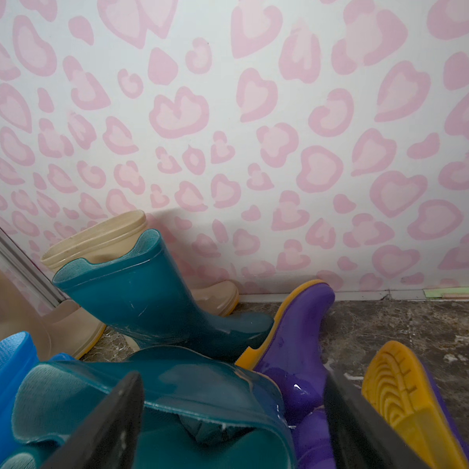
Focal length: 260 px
Question: what's the side-to-side gap from the fingers to the purple boot at pixel (298, 346)
Reply in plain English.
Answer: The horizontal offset in the image from the tool tip to the purple boot at pixel (298, 346) is 3.8 inches right.

Question: Report the distance the purple boot at pixel (298, 346) lies ahead of the fingertips along the gripper's heading. Reply in plain English.
Answer: In the pointing direction, the distance still to close between the jaws and the purple boot at pixel (298, 346) is 8.6 inches.

